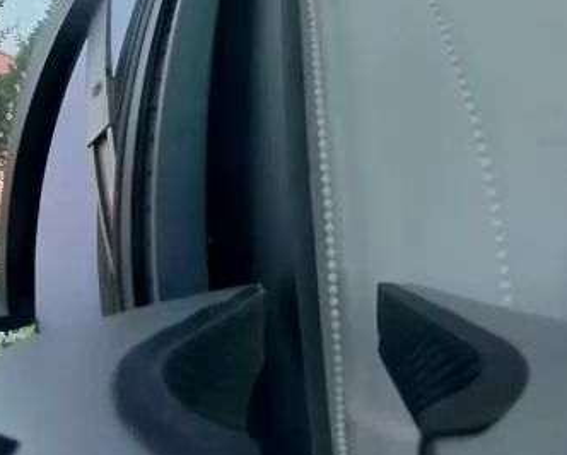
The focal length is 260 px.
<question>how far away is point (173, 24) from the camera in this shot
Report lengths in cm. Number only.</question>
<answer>9.4</answer>
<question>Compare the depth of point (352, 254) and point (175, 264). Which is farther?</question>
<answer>point (352, 254)</answer>
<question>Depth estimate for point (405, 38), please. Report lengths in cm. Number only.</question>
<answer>12.3</answer>
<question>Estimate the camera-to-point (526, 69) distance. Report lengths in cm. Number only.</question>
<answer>9.3</answer>
